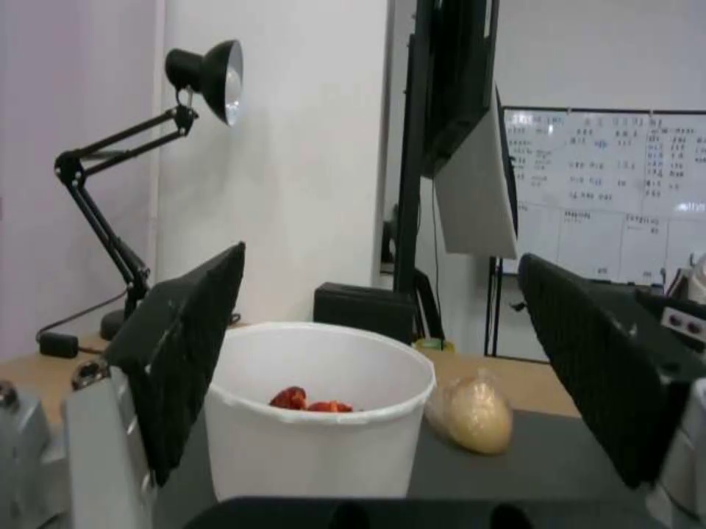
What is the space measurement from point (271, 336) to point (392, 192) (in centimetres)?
254.7

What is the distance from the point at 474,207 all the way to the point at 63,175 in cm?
170.6

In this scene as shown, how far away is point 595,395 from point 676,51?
3.577 metres

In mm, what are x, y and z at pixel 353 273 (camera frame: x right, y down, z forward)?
(2, 20, 845)

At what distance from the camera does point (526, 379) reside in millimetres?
688

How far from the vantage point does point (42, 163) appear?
0.878 meters

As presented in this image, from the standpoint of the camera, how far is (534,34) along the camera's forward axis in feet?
8.782

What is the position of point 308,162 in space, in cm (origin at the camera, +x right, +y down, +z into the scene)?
(-10.5, -17.9, 85.2)

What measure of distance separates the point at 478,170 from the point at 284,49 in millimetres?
1237

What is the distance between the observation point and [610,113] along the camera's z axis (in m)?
2.607

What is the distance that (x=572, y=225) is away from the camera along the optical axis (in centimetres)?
271.7

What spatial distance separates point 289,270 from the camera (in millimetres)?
863

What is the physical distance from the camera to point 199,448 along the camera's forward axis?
385mm

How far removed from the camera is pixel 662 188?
102.38 inches

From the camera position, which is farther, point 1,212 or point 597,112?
point 597,112

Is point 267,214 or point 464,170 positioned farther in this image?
point 464,170

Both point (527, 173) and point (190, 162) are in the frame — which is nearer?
point (190, 162)

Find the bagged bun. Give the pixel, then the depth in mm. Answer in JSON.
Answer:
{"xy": [474, 412], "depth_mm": 424}
